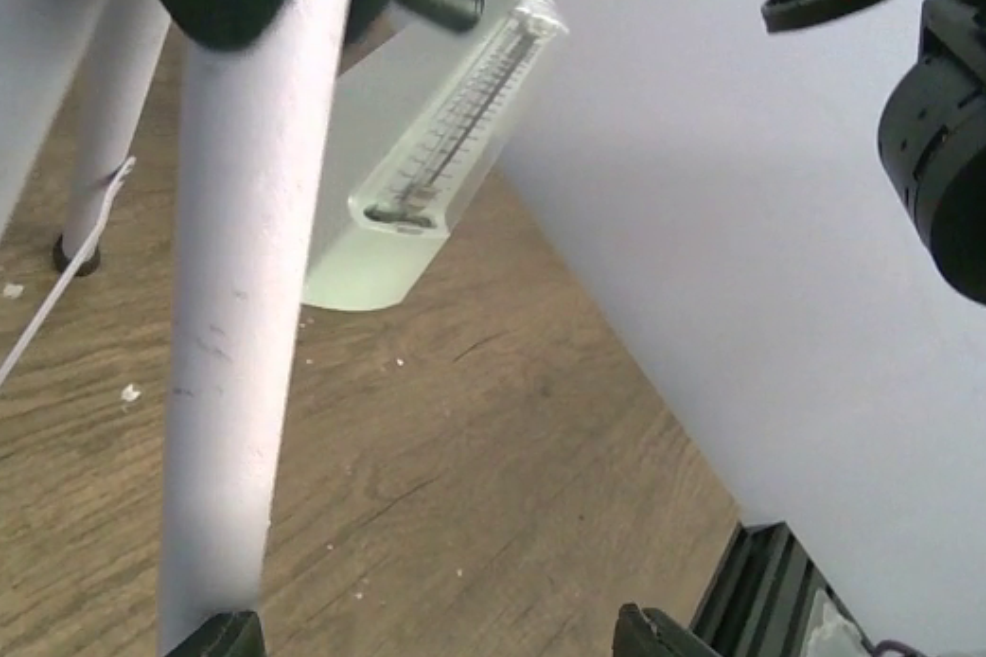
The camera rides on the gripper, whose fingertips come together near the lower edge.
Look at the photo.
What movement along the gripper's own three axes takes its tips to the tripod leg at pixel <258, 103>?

0.020 m to the left, 0.065 m up and 0.013 m forward to reach the tripod leg at pixel <258, 103>.

